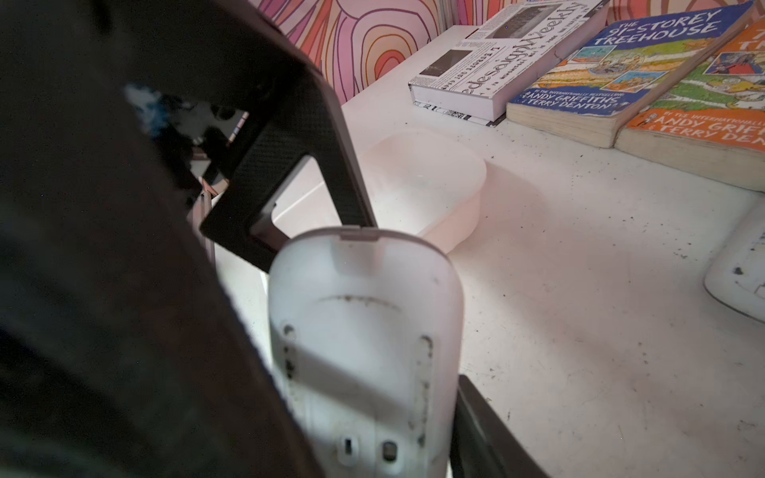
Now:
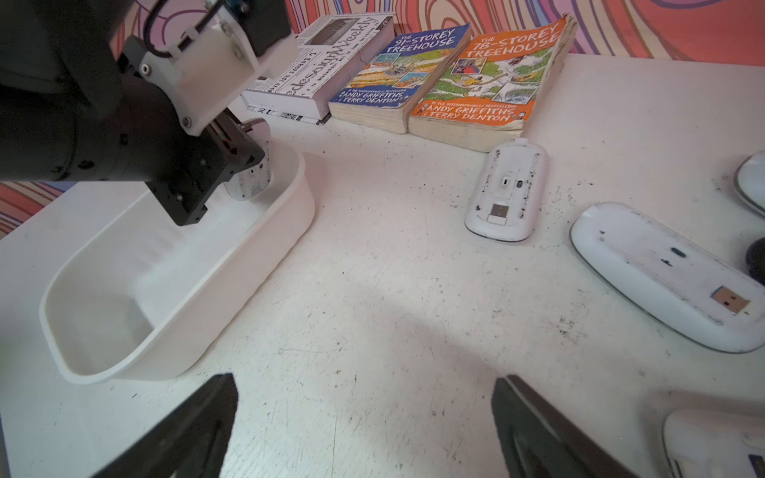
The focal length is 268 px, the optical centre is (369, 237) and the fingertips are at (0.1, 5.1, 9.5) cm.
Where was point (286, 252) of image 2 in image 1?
[443, 255]
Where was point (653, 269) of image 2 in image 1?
out of view
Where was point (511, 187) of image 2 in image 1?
out of view
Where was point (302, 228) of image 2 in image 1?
[464, 234]
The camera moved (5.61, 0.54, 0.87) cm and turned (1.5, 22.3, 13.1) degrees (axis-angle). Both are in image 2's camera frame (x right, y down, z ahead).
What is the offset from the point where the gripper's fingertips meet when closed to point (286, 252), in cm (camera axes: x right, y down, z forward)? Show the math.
Match in image 1: (443, 255)
Lens distortion: small
Corrected for the turn = (443, 255) rotated by (-1.5, -22.3, -13.1) degrees = (341, 256)
Parallax in x = 341 - 286 = 55 px
Pixels from centre = 341 - 369 = -28 px
Depth = (focal length * move right - pixels from centre * move ahead) / parallax = (268 * 5.61 - (-28) * 0.87) / 55 = (1503.48 - (-24.36)) / 55 = 1527.84 / 55 = 27.8 cm
Right of the camera: about -8.6 cm
Down from the camera: about 1.4 cm
From the fingertips = (right, down, depth) - fingertips = (-8.6, 1.4, 27.8) - (0.1, 5.1, 9.5) = (-8.7, -3.7, 18.3) cm
Between the fingers? no
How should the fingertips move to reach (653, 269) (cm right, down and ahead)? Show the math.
Match in image 1: out of view, so can't triangulate
Depth: about 18.2 cm
Right of the camera: about 19.3 cm
Down from the camera: about 2.0 cm
From the fingertips = (right, down, depth) - fingertips = (19.3, 2.0, 18.2) - (0.1, 5.1, 9.5) = (19.2, -3.1, 8.7) cm
Between the fingers? no
